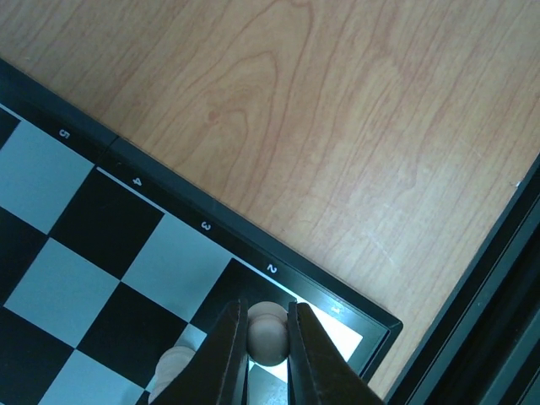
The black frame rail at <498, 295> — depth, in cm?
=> 17.5cm
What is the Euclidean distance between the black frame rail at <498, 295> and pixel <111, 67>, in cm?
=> 22.3cm
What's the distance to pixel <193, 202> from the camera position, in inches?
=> 5.2in
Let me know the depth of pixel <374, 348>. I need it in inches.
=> 5.4in
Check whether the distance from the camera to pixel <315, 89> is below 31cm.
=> yes
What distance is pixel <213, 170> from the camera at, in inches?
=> 5.8in
